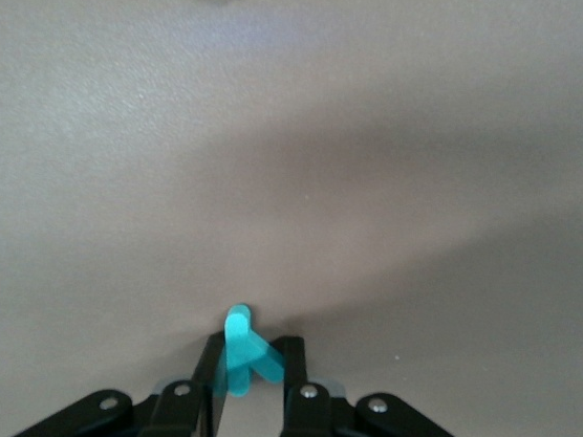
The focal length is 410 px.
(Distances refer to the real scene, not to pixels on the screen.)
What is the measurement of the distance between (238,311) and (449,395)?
91 mm

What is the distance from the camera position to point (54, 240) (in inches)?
5.94

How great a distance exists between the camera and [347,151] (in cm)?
14.1

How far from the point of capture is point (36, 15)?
132mm

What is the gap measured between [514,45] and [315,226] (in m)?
0.089

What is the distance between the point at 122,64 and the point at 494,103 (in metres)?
0.126

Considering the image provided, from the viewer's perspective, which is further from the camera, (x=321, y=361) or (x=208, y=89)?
(x=321, y=361)

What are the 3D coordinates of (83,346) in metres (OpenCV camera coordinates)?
(-0.084, 0.051, 0.161)

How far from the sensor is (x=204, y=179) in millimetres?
144

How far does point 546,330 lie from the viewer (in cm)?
15.5

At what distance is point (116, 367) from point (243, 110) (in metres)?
0.114

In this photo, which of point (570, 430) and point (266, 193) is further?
point (570, 430)

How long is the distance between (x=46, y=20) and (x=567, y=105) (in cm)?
17.7

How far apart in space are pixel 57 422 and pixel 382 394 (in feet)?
0.283

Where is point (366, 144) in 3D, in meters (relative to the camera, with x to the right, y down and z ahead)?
(0.026, -0.026, 0.140)

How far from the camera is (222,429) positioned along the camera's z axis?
169 millimetres

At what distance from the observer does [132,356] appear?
162mm

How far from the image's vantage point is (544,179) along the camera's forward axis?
0.465 ft

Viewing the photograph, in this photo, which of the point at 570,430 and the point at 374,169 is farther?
the point at 570,430

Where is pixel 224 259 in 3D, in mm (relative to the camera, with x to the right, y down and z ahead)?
(-25, 15, 151)

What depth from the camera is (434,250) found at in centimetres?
14.8
